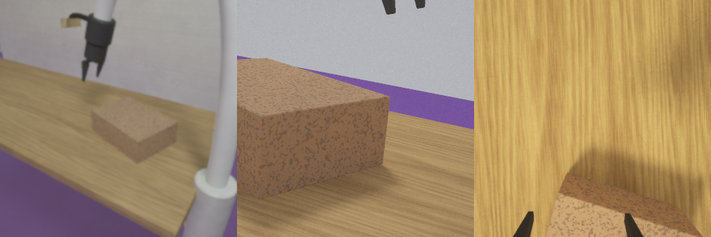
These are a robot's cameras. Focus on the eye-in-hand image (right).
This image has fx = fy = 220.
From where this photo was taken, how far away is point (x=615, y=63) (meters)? 0.280 meters.
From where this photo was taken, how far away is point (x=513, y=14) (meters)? 0.278 meters.
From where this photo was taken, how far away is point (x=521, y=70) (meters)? 0.282 meters.
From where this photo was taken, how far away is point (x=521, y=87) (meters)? 0.283 meters.
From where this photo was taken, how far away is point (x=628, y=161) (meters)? 0.286 meters.
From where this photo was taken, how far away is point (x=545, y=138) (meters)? 0.286 meters.
